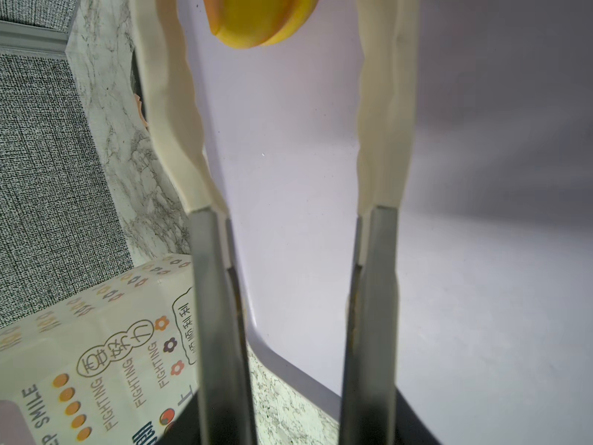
[INFO] point (90, 333) camera depth (inches): 8.8
[INFO] viewer distance to point (13, 161) (inches): 19.6
[INFO] measured depth of point (84, 218) (inches): 23.0
[INFO] Distance (point (90, 333), point (303, 396)) (inches): 7.6
[INFO] more distant: point (164, 228) or point (303, 396): point (164, 228)
